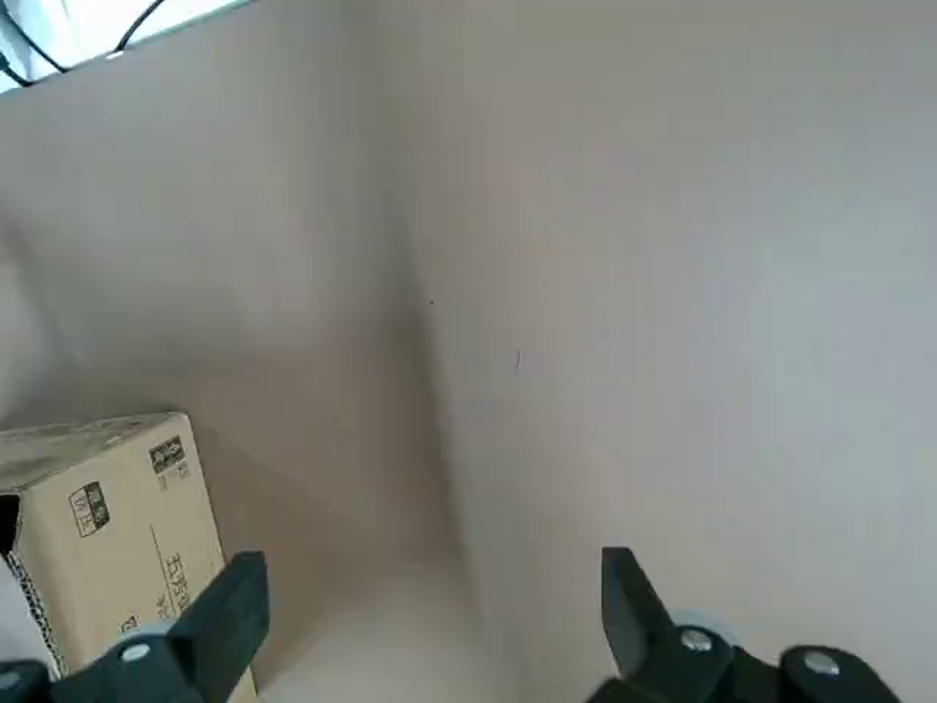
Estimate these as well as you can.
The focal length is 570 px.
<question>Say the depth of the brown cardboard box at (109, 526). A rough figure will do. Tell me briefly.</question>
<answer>Around 45 cm.</answer>
